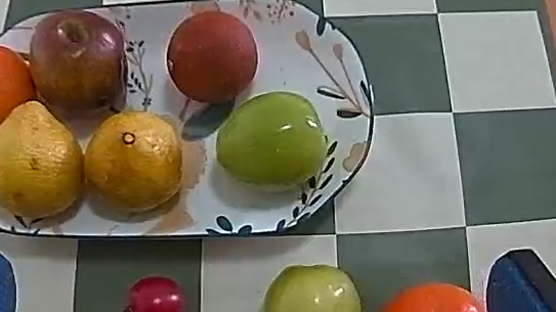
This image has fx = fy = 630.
If the arm slides the brown fruit at (210, 48) to the left in the image, does that move it away from or toward the red apple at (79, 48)?

toward

For someone standing behind the camera and facing the same way, is the red apple to their right or left of the brown fruit at (210, 48)?

left

